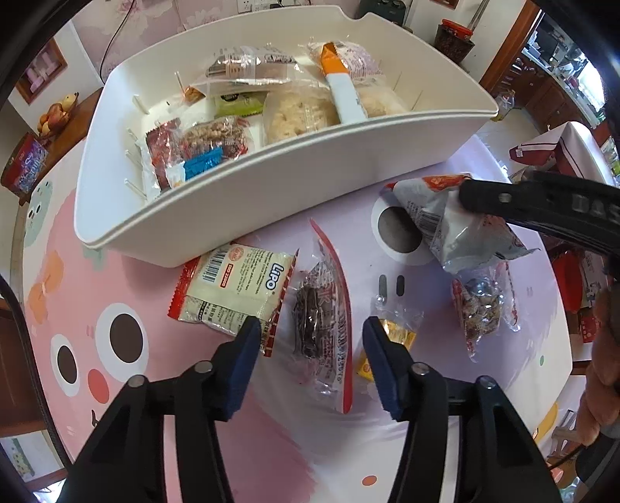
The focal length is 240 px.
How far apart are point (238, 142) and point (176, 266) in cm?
10.8

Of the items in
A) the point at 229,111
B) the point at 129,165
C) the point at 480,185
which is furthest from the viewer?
the point at 229,111

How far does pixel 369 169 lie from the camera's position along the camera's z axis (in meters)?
0.144

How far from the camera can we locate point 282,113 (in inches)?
6.47

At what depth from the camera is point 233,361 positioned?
0.261 feet

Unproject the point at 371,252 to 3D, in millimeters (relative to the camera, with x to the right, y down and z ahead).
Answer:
(45, -7, 170)

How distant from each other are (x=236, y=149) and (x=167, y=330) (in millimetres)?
148

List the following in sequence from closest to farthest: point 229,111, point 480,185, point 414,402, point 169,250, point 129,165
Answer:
point 414,402
point 480,185
point 169,250
point 129,165
point 229,111

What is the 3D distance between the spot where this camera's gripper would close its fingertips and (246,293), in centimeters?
4.0

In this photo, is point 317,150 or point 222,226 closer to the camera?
point 317,150

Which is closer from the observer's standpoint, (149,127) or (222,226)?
(222,226)

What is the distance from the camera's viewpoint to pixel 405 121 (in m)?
0.100

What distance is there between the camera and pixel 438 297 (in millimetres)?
163

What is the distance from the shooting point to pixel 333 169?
0.412 feet

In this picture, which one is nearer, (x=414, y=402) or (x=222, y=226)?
(x=414, y=402)

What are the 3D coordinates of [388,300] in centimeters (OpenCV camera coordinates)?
(5.7, 2.7, 16.1)

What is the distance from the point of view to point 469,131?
13.5 centimetres

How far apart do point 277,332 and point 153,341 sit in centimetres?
9.7

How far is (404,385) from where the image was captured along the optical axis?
0.225 ft

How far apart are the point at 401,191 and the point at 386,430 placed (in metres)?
0.177

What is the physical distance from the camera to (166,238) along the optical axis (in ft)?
0.354

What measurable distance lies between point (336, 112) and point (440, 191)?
10.5 centimetres

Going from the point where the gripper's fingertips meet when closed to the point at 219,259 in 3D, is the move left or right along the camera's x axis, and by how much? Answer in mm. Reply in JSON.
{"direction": "left", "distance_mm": 58}

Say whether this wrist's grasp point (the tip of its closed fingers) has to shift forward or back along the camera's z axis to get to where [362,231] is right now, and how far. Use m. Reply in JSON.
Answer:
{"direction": "forward", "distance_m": 0.043}

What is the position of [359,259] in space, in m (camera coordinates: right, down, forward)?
(0.036, -0.002, 0.168)

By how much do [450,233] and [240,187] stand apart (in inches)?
4.32

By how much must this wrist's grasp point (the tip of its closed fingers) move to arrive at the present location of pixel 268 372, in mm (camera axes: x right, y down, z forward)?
(-26, 39, 15)
